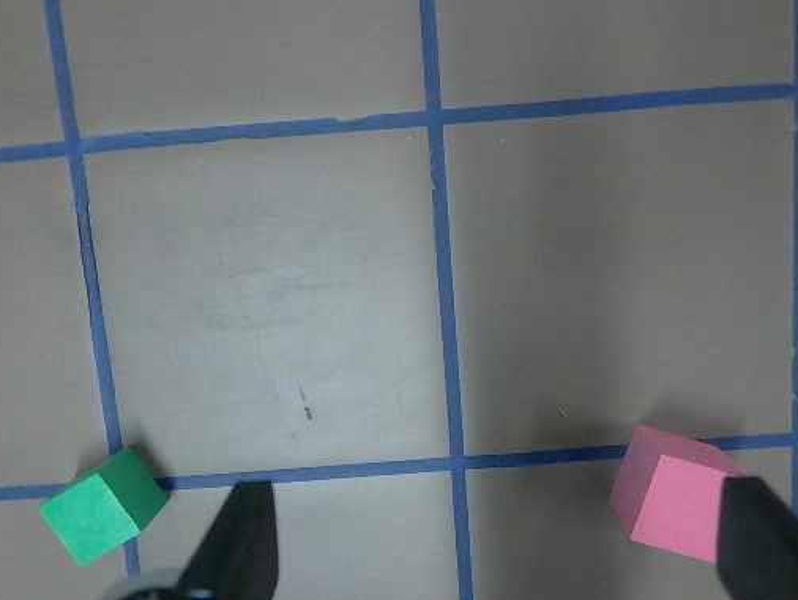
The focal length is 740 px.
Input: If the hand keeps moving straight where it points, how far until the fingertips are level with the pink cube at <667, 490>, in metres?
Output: approx. 0.279 metres
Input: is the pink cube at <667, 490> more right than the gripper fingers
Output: yes
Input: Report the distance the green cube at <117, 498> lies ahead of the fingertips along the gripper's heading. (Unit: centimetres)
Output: approx. 28.4 centimetres
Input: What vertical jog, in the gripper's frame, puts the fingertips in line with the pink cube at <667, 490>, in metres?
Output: 0.130 metres down
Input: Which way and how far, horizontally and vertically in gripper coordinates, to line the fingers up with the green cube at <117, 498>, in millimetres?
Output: 226 millimetres left, then 141 millimetres down
